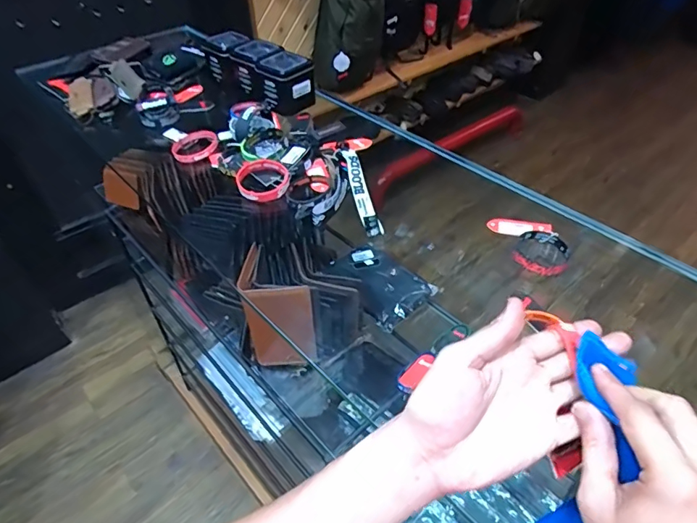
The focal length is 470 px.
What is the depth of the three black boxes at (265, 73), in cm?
87.6
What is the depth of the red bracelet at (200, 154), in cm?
74.1
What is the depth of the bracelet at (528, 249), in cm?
56.4
